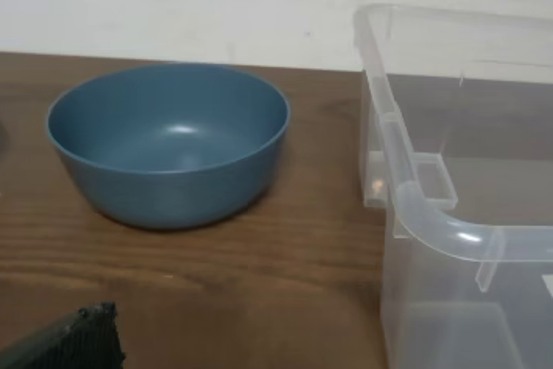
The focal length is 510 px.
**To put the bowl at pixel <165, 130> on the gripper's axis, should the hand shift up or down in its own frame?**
Move down.

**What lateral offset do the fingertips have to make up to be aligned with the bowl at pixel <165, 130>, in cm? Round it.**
Maybe 16 cm to the left.

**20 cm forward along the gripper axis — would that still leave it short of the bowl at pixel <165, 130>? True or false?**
true

